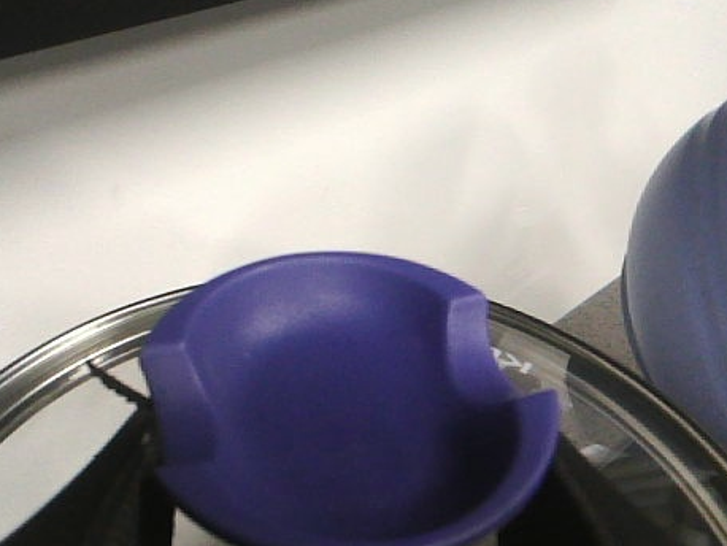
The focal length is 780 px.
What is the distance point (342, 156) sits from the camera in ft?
1.214

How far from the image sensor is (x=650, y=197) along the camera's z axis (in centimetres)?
25.5

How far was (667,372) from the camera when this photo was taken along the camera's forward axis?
0.246 m

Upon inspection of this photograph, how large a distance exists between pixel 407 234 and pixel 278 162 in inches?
4.25

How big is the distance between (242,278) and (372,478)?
0.124 ft

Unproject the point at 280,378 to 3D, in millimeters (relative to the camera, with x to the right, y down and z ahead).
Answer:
(-12, 16, 116)

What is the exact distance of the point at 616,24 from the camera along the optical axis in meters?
0.496

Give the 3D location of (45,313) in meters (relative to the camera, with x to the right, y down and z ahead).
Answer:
(-0.118, 0.015, 0.290)

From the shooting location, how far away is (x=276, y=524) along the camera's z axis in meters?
0.091

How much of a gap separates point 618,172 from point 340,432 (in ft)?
1.666

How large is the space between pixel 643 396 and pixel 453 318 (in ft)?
0.270

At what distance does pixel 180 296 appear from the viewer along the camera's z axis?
0.182 meters

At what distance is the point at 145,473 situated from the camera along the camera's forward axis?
0.094 metres

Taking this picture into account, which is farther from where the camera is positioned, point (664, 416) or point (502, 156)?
point (502, 156)

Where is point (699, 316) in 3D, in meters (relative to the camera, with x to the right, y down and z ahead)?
(0.096, 0.012, 0.229)

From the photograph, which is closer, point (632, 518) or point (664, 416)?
point (632, 518)

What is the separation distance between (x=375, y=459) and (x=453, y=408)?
0.013 m

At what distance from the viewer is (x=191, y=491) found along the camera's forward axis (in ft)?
0.303

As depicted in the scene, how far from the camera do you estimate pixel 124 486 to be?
0.285 ft

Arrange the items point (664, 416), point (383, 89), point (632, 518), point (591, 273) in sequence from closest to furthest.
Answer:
point (632, 518), point (664, 416), point (383, 89), point (591, 273)

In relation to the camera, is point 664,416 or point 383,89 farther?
point 383,89

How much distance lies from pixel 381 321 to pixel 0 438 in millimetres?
86

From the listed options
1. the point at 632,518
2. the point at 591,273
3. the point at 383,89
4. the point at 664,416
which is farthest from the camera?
the point at 591,273
